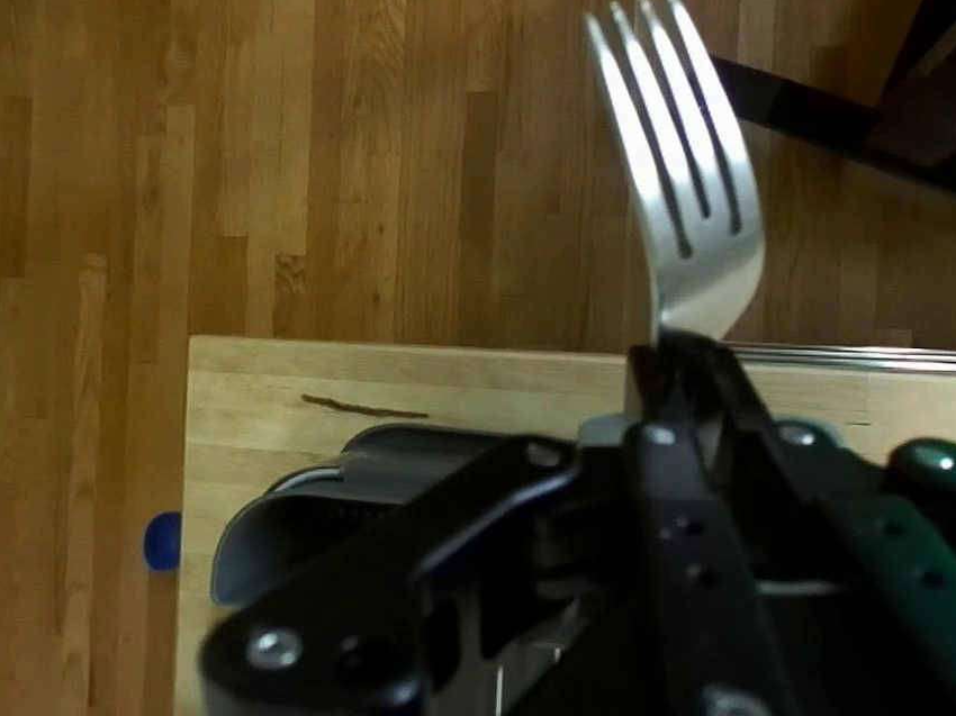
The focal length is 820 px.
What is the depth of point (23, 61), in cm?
159.2
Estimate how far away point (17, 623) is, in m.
1.574
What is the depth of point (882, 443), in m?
0.453
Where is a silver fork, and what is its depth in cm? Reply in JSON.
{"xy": [715, 274], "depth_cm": 15.3}
